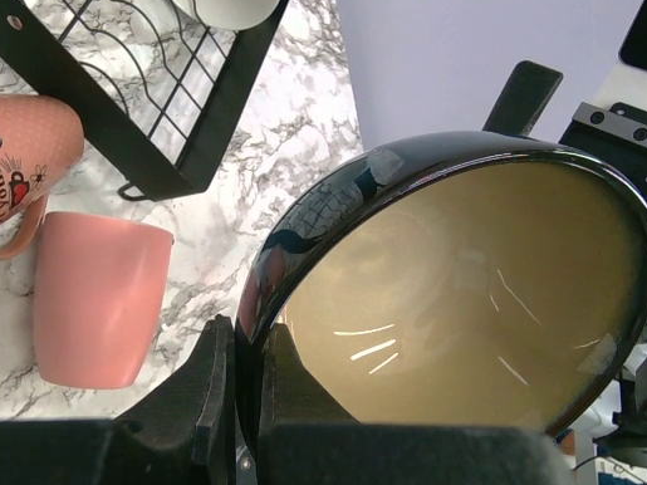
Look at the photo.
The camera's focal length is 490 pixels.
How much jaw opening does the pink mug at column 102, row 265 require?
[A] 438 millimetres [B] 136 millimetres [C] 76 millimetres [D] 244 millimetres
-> C
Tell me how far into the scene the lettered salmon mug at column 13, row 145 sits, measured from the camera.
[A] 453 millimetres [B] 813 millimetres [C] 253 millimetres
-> C
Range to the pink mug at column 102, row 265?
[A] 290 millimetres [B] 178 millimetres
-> A
